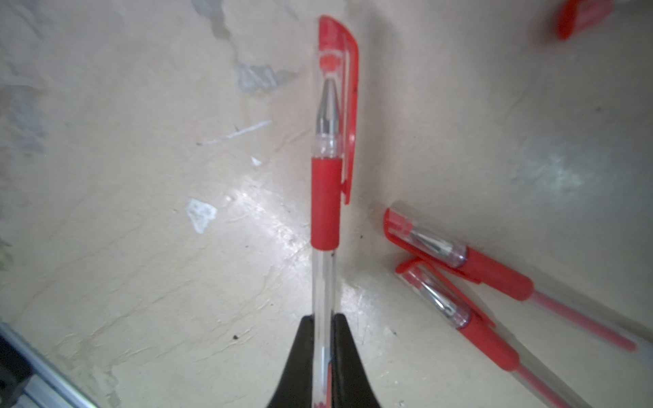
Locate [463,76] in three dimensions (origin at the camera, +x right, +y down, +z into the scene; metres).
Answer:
(0.055, -0.046, 0.090)

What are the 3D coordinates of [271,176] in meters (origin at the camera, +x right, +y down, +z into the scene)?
(-0.025, -0.012, 0.111)

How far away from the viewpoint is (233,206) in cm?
11.8

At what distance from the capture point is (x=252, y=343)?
135 millimetres

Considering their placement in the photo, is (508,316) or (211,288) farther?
(211,288)

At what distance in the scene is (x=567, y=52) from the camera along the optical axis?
0.273 feet

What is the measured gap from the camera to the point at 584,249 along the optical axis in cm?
9.7

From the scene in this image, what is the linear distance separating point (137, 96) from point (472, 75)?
5.97 inches

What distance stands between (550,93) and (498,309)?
0.290ft

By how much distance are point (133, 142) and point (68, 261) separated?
9.3cm

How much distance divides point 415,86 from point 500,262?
8.2 centimetres

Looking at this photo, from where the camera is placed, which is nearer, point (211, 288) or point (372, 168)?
point (372, 168)

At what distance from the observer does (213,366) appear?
0.144 m

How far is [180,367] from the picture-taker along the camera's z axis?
0.149m

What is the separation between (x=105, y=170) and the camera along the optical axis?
0.125m

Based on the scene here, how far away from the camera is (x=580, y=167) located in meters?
0.090

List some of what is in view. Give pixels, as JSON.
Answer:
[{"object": "red pen", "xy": [325, 197]}]
